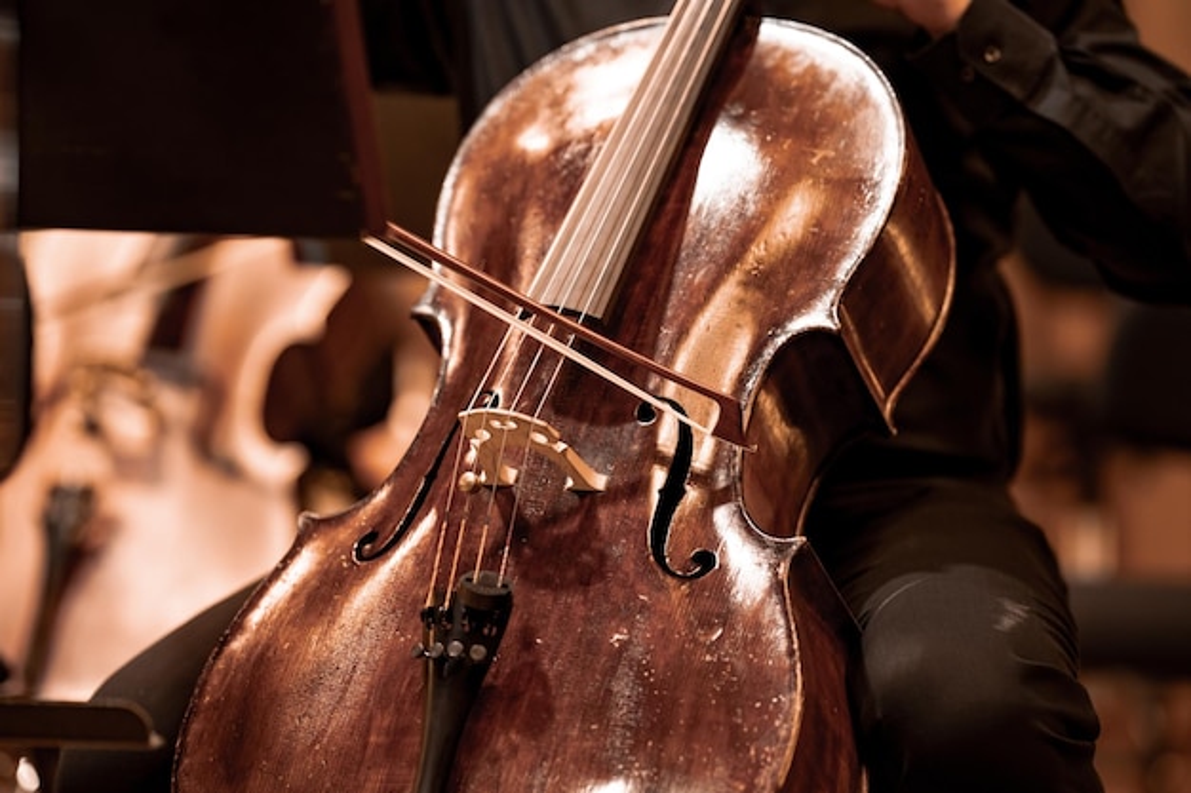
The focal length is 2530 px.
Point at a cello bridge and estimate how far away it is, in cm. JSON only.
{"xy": [514, 445], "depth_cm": 153.9}
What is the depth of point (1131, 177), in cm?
183.2
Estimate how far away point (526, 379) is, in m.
1.598
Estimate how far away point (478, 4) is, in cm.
199.7
